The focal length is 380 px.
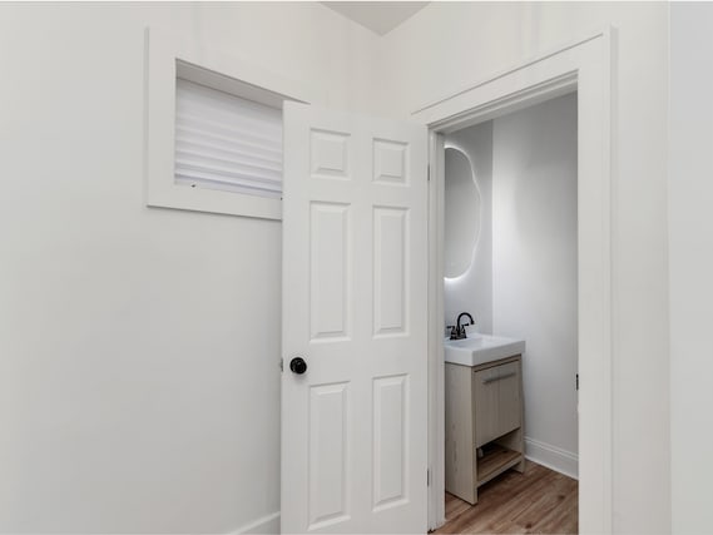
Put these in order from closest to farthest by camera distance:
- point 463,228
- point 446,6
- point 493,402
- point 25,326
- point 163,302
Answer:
point 25,326
point 163,302
point 446,6
point 493,402
point 463,228

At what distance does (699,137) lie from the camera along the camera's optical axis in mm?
396

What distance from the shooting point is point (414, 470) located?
1.83 m

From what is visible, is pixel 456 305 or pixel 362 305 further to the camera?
pixel 456 305

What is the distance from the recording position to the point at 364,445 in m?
1.73

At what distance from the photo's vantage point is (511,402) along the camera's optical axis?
247 centimetres

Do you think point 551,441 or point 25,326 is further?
point 551,441

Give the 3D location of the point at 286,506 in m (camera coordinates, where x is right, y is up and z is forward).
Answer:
(-0.29, -1.01, 1.60)

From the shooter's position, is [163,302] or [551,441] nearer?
[163,302]

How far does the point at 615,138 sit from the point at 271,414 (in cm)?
179

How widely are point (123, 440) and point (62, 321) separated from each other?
19.2 inches

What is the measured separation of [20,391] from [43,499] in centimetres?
37

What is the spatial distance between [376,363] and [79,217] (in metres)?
1.30

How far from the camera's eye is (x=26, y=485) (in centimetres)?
123

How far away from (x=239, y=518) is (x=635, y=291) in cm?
183

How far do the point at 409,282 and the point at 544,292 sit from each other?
132 cm

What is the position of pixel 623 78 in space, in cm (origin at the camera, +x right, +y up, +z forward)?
(91, 65, 129)

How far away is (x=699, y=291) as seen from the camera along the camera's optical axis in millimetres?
398

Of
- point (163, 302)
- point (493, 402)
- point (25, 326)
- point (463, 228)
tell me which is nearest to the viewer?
point (25, 326)

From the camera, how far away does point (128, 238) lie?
143 centimetres

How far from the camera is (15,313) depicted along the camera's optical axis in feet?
4.01

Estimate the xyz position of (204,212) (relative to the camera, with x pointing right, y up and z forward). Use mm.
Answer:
(-637, 232, 1601)

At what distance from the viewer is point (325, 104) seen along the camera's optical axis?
6.43ft
